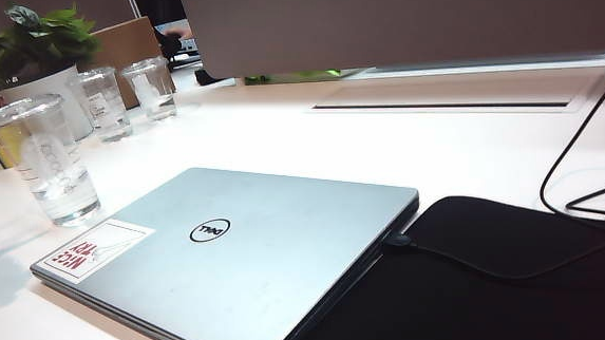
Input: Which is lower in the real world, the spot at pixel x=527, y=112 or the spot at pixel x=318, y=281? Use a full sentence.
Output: Of the spot at pixel x=527, y=112 and the spot at pixel x=318, y=281, the spot at pixel x=527, y=112 is lower.
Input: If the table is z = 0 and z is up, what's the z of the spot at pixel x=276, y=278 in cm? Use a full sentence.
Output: The spot at pixel x=276, y=278 is 2cm above the table.
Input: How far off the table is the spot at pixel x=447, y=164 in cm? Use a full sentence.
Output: Relative to the table, the height of the spot at pixel x=447, y=164 is 0cm.
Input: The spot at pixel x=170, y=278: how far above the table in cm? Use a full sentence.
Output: The spot at pixel x=170, y=278 is 2cm above the table.
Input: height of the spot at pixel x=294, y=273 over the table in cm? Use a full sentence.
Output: Measured up from the table, the spot at pixel x=294, y=273 is at 2cm.
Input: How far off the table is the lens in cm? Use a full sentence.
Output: The camera is 22cm above the table.
